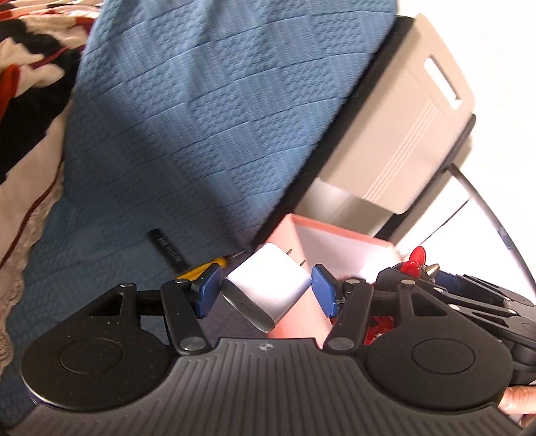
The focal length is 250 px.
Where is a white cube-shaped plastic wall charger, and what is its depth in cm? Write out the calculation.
Pixel: (268, 283)
Edge pixels: (241, 264), (291, 307)
Span in the image = √((291 - 241)² + (307 - 264)²) = 66 px
Physical span ≈ 3.8 cm
Depth = focal length × physical span / span in the image = 250 × 3.8 / 66 = 14.4 cm
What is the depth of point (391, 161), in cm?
41.5
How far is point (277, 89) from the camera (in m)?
0.30
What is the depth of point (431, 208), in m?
0.58
